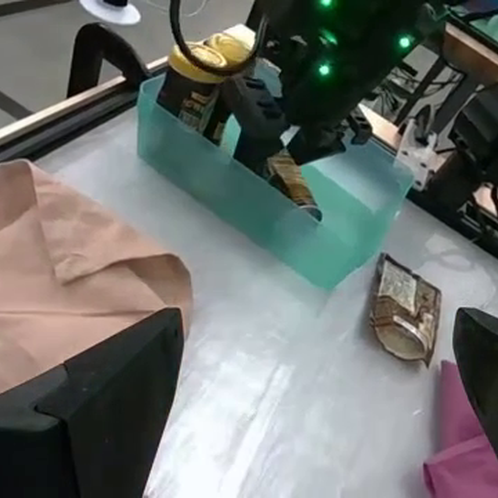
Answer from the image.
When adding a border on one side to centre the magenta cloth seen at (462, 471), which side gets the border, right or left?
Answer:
right
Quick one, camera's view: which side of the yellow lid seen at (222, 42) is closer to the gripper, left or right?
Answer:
right
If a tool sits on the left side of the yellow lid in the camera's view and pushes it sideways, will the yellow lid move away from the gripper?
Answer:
no
